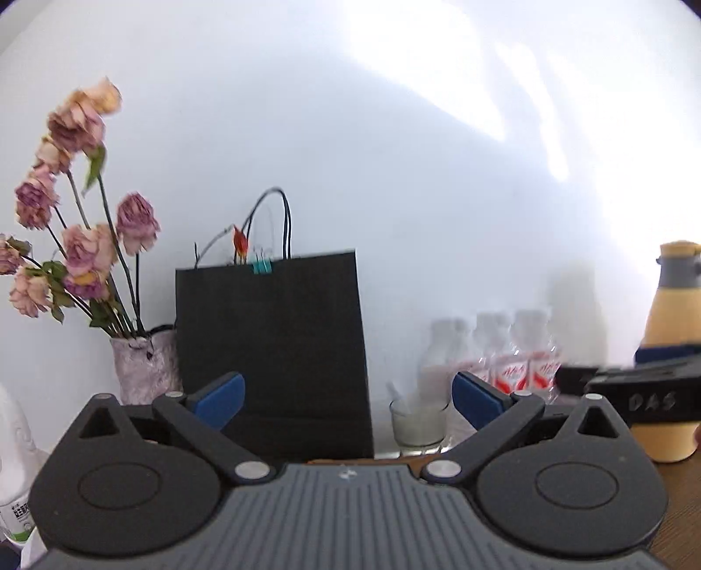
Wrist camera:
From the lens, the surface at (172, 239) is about 48.8 cm away.
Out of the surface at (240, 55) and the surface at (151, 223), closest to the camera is the surface at (151, 223).
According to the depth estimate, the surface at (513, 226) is 45.3 cm from the camera.
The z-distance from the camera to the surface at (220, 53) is 46.5 cm.
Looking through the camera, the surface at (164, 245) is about 48.9 cm away.
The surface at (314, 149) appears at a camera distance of 46.7 cm.
